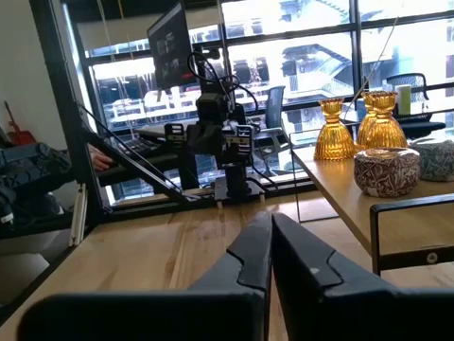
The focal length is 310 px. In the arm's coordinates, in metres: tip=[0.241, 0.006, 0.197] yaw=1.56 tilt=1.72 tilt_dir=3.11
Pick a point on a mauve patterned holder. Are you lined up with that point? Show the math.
Mauve patterned holder: pixel (386, 166)
Where the gripper would land, going straight down: below the image
Error right in the image ≈ 0.118 m
Error up in the image ≈ 0.180 m
Image right, in the arm's axes = (cos(yaw), sin(yaw)) = (cos(1.56), sin(1.56)) = (0.011, 1.000)
Image up, in the arm's axes = (-sin(yaw), cos(yaw)) = (-1.000, 0.011)
Move = error right × image right + error up × image up = 0.118 × (0.011, 1.000) + 0.180 × (-1.000, 0.011) = (-0.179, 0.120) m
Target = tip + move = (0.241, 0.006) + (-0.179, 0.120) = (0.062, 0.126) m
Length of the move = √((-0.179)² + 0.120²) = 0.216 m
Lined up (within 0.02 m)? 0.216 ≥ 0.02, so no
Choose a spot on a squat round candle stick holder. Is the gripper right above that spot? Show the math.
Squat round candle stick holder: pixel (336, 148)
Where the gripper would land, going straight down: below the image
Error right in the image ≈ 0.127 m
Error up in the image ≈ 0.380 m
Image right, in the arm's axes = (cos(yaw), sin(yaw)) = (cos(1.56), sin(1.56)) = (0.011, 1.000)
Image up, in the arm's axes = (-sin(yaw), cos(yaw)) = (-1.000, 0.011)
Move = error right × image right + error up × image up = 0.127 × (0.011, 1.000) + 0.380 × (-1.000, 0.011) = (-0.379, 0.131) m
Target = tip + move = (0.241, 0.006) + (-0.379, 0.131) = (-0.138, 0.137) m
Length of the move = √((-0.379)² + 0.131²) = 0.401 m
Lined up (within 0.02 m)? 0.401 ≥ 0.02, so no
